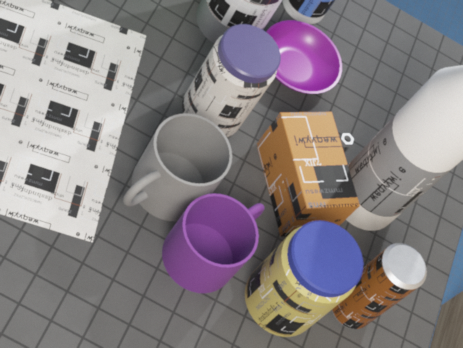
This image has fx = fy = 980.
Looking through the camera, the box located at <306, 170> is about 112.3 centimeters away.
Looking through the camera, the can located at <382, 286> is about 104.3 centimeters away.
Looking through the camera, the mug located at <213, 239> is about 112.4 centimeters away.
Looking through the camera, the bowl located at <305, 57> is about 130.3 centimeters away.
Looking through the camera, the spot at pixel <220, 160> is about 110.7 centimeters away.
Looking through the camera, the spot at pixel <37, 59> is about 115.8 centimeters away.
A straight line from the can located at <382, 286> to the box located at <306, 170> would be 16.4 centimeters long.
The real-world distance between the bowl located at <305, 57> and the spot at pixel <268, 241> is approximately 28.3 centimeters.
